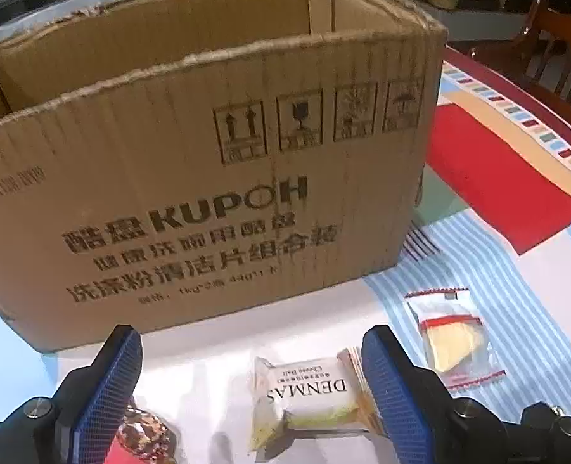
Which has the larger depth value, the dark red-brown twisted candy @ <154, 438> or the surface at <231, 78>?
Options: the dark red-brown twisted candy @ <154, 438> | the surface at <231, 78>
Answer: the dark red-brown twisted candy @ <154, 438>
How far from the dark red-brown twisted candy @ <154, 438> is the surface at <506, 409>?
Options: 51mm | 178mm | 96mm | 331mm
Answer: 178mm
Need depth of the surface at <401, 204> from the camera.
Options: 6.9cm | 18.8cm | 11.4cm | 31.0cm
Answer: 18.8cm
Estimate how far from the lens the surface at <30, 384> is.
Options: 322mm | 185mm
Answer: 185mm
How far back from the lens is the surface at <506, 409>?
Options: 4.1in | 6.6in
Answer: 6.6in
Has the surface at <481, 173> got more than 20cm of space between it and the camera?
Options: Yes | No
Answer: Yes
